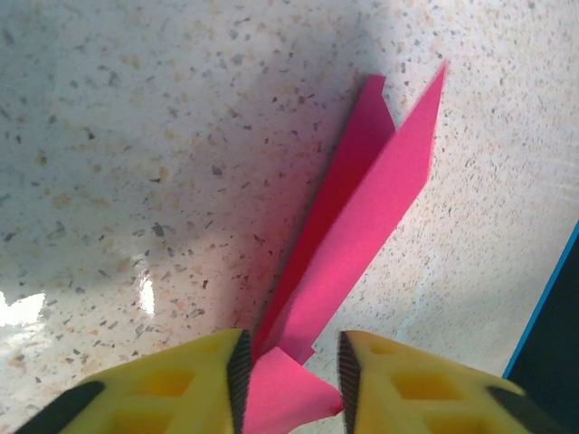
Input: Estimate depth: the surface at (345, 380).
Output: Around 0.084 m
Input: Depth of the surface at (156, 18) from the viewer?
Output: Around 0.090 m
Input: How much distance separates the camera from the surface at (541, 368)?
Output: Around 0.560 m
